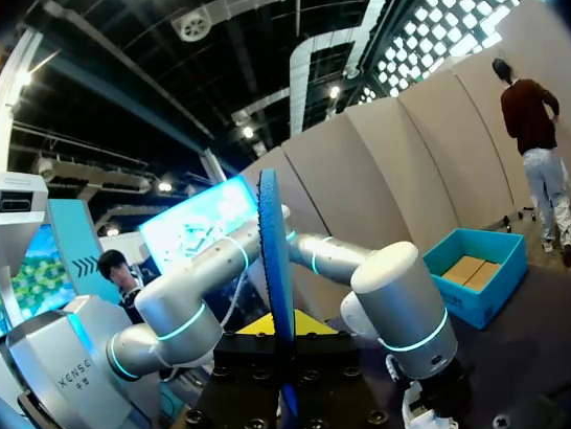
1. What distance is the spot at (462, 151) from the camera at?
~5.5 ft
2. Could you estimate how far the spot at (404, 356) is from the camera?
~0.7 ft
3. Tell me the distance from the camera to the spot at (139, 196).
~16.9 ft
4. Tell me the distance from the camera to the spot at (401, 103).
~6.3 ft
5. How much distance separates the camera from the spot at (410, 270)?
~0.7 ft
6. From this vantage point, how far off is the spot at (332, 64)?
~16.0 ft
